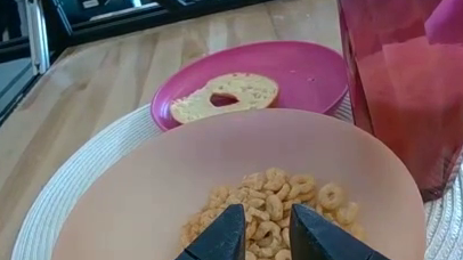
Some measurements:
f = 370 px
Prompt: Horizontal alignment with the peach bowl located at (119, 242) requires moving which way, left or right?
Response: The answer is left.

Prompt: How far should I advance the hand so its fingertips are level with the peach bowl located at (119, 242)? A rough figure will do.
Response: Something like 0.08 meters.

